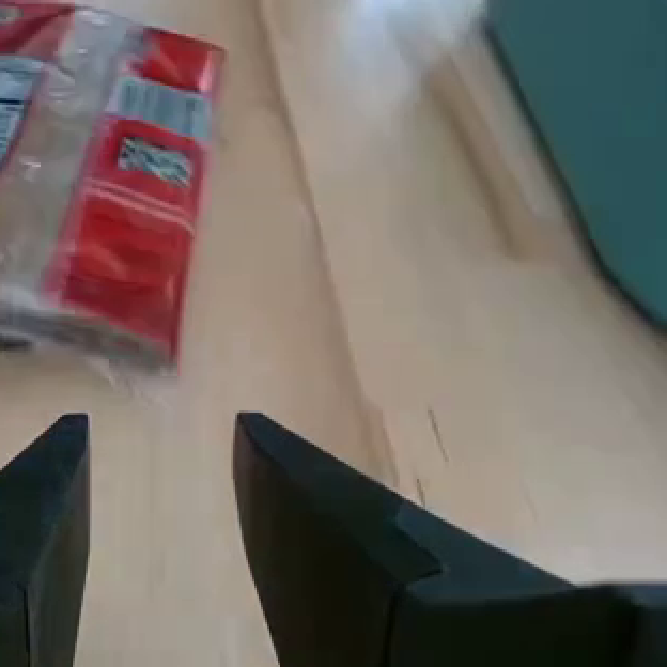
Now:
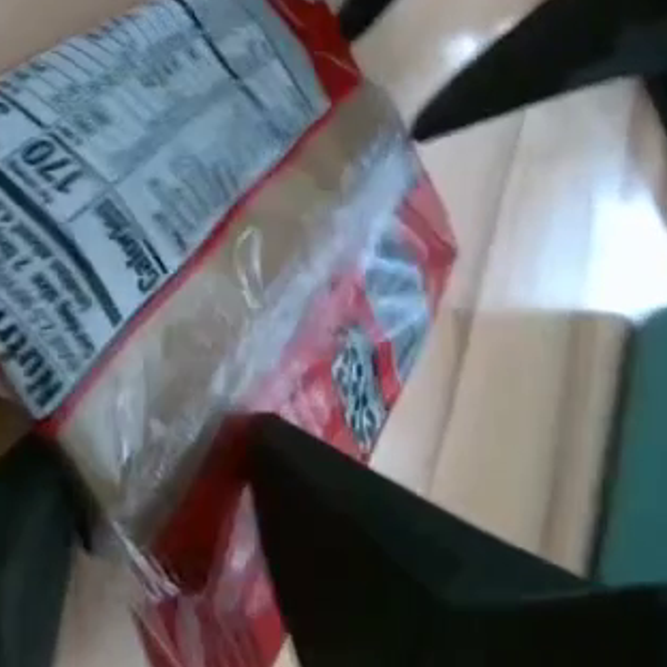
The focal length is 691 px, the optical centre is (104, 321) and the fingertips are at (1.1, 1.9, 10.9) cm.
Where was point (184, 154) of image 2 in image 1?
out of view
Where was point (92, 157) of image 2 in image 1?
out of view
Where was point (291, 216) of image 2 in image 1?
[46, 128]
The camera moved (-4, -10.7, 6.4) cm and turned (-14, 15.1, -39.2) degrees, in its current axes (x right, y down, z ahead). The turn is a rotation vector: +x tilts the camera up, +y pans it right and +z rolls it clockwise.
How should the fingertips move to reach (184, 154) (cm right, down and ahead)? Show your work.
Match in image 1: out of view, so can't triangulate
Depth ≈ 11.0 cm
Right of the camera = (x − centre x) × depth ÷ focal length = (184 − 104) × 11.0 ÷ 691 = 1.3 cm
Down from the camera = (y − centre y) × depth ÷ focal length = (154 − 321) × 11.0 ÷ 691 = -2.7 cm
From the fingertips = (right, down, depth) − fingertips = (1.3, -2.7, 11.0) − (1.1, 1.9, 10.9) = (0.2, -4.6, 0.1) cm
Between the fingers? no
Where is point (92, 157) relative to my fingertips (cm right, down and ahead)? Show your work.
Match in image 1: out of view, so can't triangulate
Depth ≈ 10.0 cm
Right of the camera = (x − centre x) × depth ÷ focal length = (92 − 104) × 10.0 ÷ 691 = -0.2 cm
Down from the camera = (y − centre y) × depth ÷ focal length = (157 − 321) × 10.0 ÷ 691 = -2.4 cm
From the fingertips = (right, down, depth) − fingertips = (-0.2, -2.4, 10.0) − (1.1, 1.9, 10.9) = (-1.3, -4.3, -0.9) cm
Between the fingers? no
